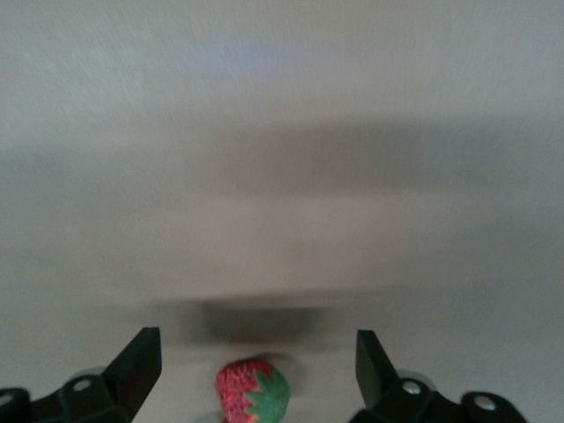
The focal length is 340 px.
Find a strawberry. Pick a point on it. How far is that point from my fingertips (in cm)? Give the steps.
Where the fingertips would meet: at (261, 337), depth ~ 16.4 cm
Strawberry: at (253, 391), depth ~ 16.6 cm
Forward = object depth - fingertip depth = 16.6 - 16.4 = 0.2 cm
Right of the fingertips ~ -0.4 cm
Down from the fingertips ~ 2.8 cm
Straight-line distance = sqrt(forward**2 + right**2 + down**2) = sqrt(0.2**2 + (-0.4)**2 + 2.8**2) = 2.8 cm
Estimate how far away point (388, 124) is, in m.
0.145
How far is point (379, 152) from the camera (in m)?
0.149
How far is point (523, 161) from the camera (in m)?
0.150
